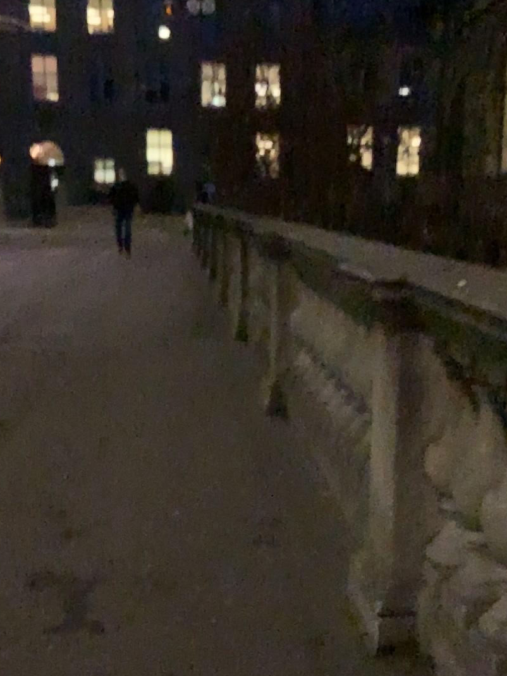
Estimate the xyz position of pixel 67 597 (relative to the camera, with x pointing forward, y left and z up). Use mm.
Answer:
(3212, 591, -824)

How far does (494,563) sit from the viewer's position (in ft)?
7.92

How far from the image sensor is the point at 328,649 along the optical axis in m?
2.80

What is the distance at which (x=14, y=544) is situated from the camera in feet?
12.1

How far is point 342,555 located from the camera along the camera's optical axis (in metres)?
3.56

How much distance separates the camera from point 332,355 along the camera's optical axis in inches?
189

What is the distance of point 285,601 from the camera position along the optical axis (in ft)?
10.3

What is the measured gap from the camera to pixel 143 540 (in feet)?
12.2

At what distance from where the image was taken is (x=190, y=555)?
3.58m

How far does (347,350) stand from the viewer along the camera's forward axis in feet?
15.3
